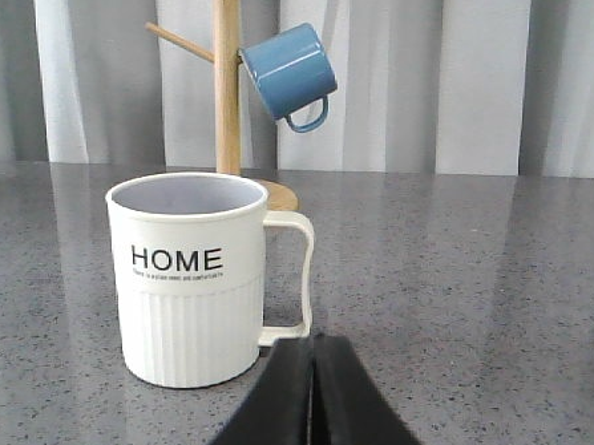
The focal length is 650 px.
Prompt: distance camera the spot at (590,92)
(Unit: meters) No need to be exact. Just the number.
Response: 0.68

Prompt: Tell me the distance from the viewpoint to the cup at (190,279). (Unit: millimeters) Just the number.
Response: 303

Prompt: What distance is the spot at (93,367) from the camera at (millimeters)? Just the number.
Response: 348

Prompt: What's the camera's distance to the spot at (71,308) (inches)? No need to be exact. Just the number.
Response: 16

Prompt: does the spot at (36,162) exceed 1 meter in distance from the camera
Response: no

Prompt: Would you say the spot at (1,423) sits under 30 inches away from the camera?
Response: yes

